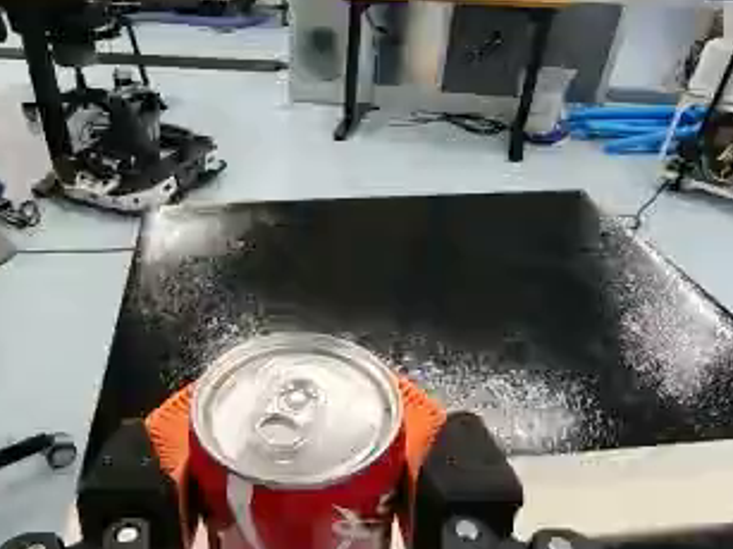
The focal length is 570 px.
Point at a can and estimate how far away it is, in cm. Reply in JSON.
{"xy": [299, 454], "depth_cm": 12.8}
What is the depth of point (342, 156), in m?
2.815
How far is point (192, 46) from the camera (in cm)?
460.1
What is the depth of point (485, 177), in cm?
263.6
